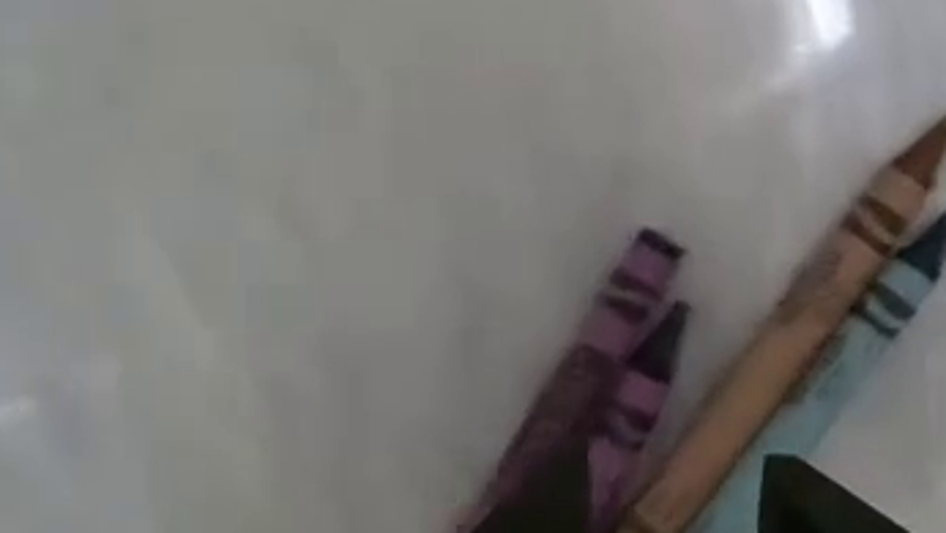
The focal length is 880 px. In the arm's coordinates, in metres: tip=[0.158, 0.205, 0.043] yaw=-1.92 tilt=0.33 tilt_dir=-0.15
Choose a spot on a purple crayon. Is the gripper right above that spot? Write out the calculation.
Purple crayon: at (627, 419)
Spot straight below the gripper: (678, 459)
Gap right in the image ≈ -0.007 m
Gap up in the image ≈ 0.006 m
Image right, in the arm's axes = (cos(yaw), sin(yaw)) = (cos(-1.92), sin(-1.92)) = (-0.342, -0.940)
Image up, in the arm's axes = (-sin(yaw), cos(yaw)) = (0.940, -0.342)
Move = gap right × image right + gap up × image up = -0.007 × (-0.342, -0.940) + 0.006 × (0.940, -0.342) = (0.008, 0.005) m
Target = tip + move = (0.158, 0.205) + (0.008, 0.005) = (0.166, 0.210) m
Length of the move = √(0.008² + 0.005²) = 0.009 m
Lined up (within 0.02 m)? 0.009 < 0.02, so yes
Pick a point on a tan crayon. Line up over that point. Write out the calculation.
Tan crayon: at (857, 247)
Spot straight below the gripper: (678, 459)
Gap right in the image ≈ 0.027 m
Gap up in the image ≈ 0.032 m
Image right, in the arm's axes = (cos(yaw), sin(yaw)) = (cos(-1.92), sin(-1.92)) = (-0.342, -0.940)
Image up, in the arm's axes = (-sin(yaw), cos(yaw)) = (0.940, -0.342)
Move = gap right × image right + gap up × image up = 0.027 × (-0.342, -0.940) + 0.032 × (0.940, -0.342) = (0.021, -0.036) m
Target = tip + move = (0.158, 0.205) + (0.021, -0.036) = (0.179, 0.169) m
Length of the move = √(0.021² + (-0.036)²) = 0.042 m
Lined up already (within 0.02 m)? 0.042 ≥ 0.02, so no
